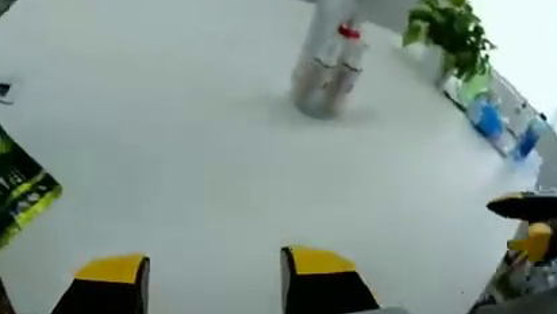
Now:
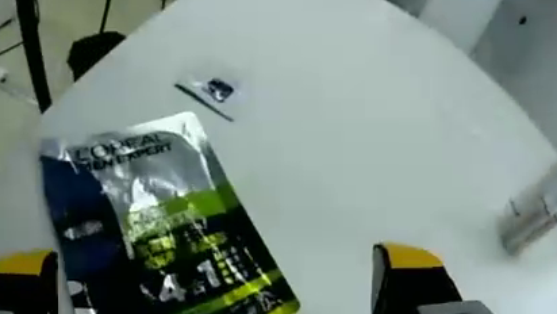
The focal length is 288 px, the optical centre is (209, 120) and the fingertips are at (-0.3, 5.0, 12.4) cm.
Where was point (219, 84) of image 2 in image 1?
[2, 85]
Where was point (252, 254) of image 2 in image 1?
[45, 186]
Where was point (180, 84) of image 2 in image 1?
out of view
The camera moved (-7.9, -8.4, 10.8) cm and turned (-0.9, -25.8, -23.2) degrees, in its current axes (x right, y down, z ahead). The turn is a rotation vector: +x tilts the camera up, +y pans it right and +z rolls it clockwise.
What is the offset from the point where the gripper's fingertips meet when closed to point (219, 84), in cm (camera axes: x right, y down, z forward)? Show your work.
Same point in image 1: (2, 85)
Lens distortion: too large to triangulate
Depth by eye ≈ 25.7 cm
Right of the camera = (x − centre x) × depth ÷ focal length = (219 − 209) × 25.7 ÷ 288 = 0.9 cm
Down from the camera = (y − centre y) × depth ÷ focal length = (84 − 120) × 25.7 ÷ 288 = -3.2 cm
Offset = (right, down, depth) − fingertips = (0.9, -3.2, 25.7) − (-0.3, 5.0, 12.4) = (1.2, -8.2, 13.3) cm
Between the fingers? no
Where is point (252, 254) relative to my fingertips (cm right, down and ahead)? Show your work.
Same point in image 1: (45, 186)
Lens distortion: too large to triangulate
Depth by eye ≈ 15.6 cm
Right of the camera ≈ 2.6 cm
Down from the camera ≈ 8.0 cm
Offset = (right, down, depth) − fingertips = (2.6, 8.0, 15.6) − (-0.3, 5.0, 12.4) = (2.9, 3.0, 3.2) cm
Between the fingers? no
